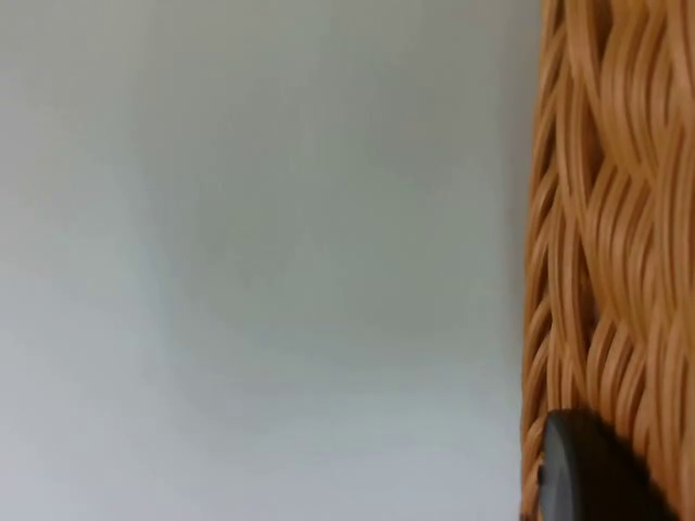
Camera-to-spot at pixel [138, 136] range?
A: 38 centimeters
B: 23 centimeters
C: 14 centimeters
B
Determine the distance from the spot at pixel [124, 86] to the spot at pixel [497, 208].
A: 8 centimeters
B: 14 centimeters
B
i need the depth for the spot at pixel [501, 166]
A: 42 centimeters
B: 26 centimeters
B
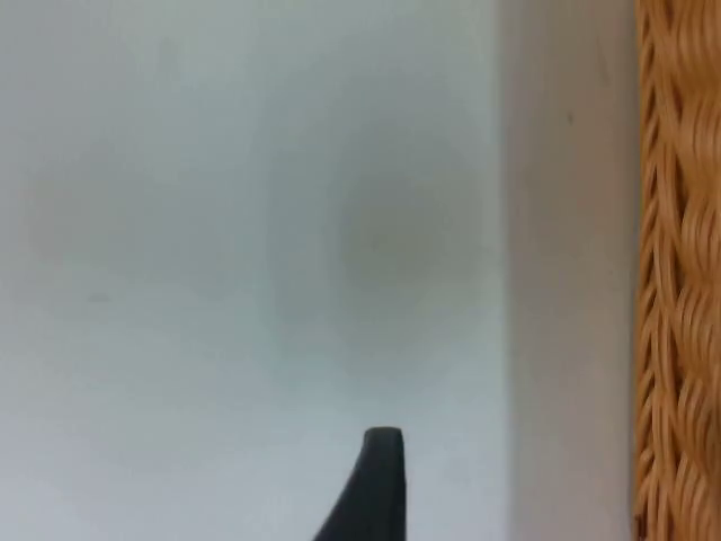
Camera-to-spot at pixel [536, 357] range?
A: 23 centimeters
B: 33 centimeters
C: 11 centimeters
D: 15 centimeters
A
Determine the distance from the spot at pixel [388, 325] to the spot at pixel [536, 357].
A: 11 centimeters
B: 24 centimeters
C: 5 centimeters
C
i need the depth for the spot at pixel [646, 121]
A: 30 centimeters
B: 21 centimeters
B
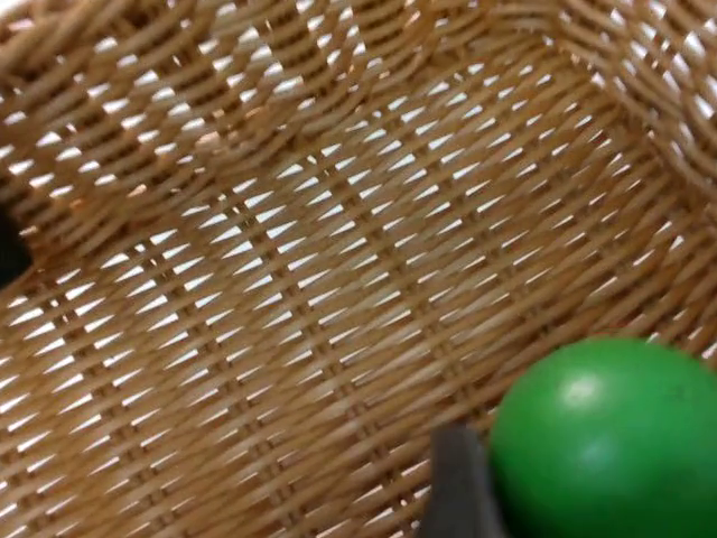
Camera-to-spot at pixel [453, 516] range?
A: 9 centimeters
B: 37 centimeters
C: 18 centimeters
A
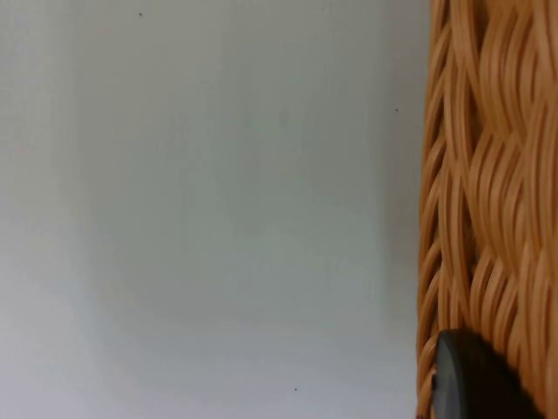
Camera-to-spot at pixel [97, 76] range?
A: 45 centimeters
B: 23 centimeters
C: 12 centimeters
B
